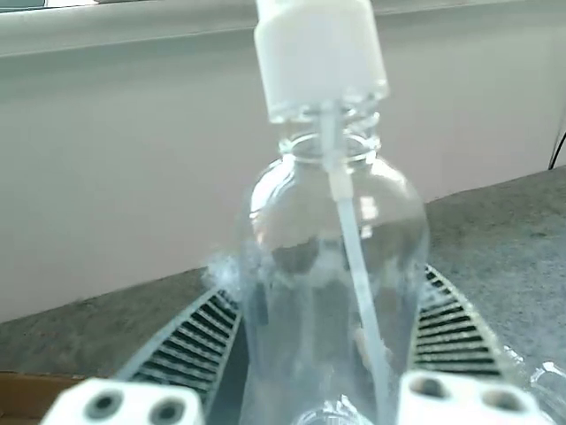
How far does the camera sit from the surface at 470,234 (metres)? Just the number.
0.456

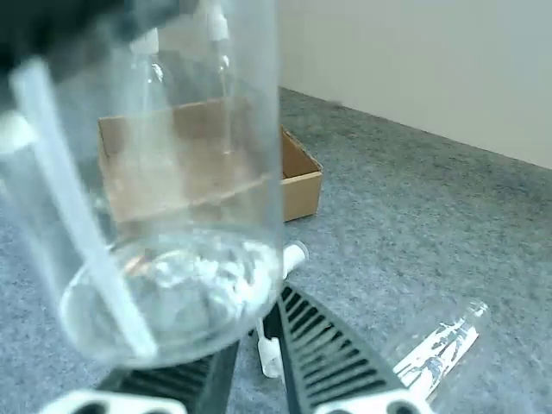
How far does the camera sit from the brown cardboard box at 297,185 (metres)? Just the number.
0.290

